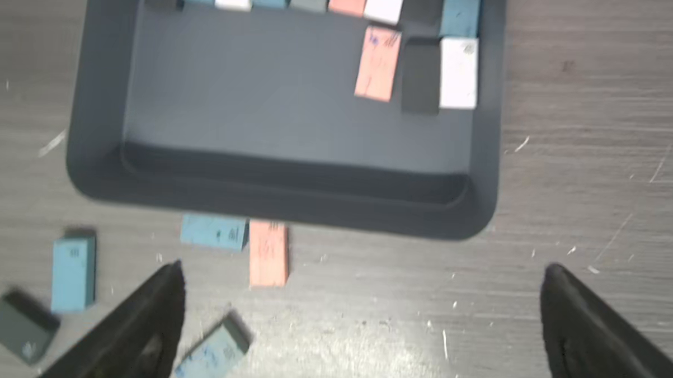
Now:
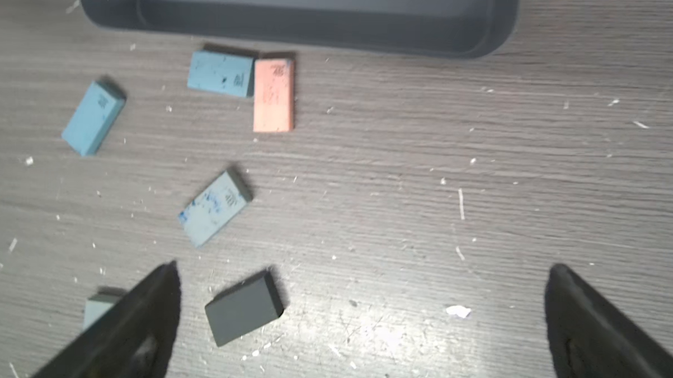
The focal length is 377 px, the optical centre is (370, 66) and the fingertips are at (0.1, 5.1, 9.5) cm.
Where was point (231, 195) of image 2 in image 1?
[229, 348]
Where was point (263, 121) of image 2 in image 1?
[259, 275]
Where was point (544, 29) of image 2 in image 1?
[514, 184]
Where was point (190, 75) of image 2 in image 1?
[183, 229]
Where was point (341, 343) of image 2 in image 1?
out of view
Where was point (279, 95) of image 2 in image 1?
[274, 250]
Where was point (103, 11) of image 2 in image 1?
[89, 165]
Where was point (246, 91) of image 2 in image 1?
[241, 245]
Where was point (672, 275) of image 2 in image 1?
out of view
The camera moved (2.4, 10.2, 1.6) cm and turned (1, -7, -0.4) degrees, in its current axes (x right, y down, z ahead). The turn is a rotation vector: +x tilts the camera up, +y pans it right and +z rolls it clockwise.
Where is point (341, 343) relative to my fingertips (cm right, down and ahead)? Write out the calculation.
Match in image 1: out of view, so can't triangulate
Depth: about 22.9 cm
Right of the camera: about -1.8 cm
Down from the camera: about 15.7 cm
Offset = (right, down, depth) - fingertips = (-1.8, 15.7, 22.9) - (0.1, 5.1, 9.5) = (-1.9, 10.6, 13.4) cm
Is that point where the fingertips would close? no
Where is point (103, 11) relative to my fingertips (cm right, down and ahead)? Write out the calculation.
Match in image 1: (89, 165)
Lens distortion: small
With the camera's turn undone = (89, 165) rotated by (-1, 7, 0.4) degrees = (153, 162)
Parallax in y = 162 - 11 = 151 px
Pixels from centre = 162 - 66 = 96 px
Depth = (focal length * move down - pixels from centre * move ahead) / parallax = (377 * 10.2 - 96 * 1.6) / 151 = (3845.4 - 153.6) / 151 = 3691.8 / 151 = 24.4 cm
Right of the camera: about -17.3 cm
Down from the camera: about -3.4 cm
Offset = (right, down, depth) - fingertips = (-17.3, -3.4, 24.4) - (0.1, 5.1, 9.5) = (-17.4, -8.5, 14.9) cm
Is that point where the fingertips would close? no
